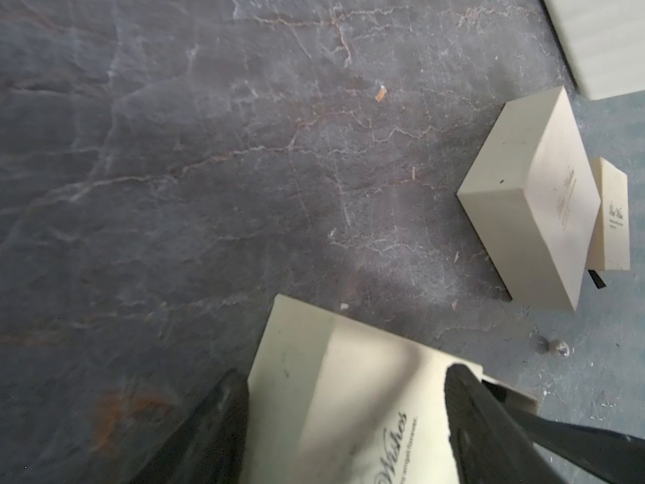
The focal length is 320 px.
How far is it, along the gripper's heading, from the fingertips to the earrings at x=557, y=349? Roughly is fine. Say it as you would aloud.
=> eleven centimetres
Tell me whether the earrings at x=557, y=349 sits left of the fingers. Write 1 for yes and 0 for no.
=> 0
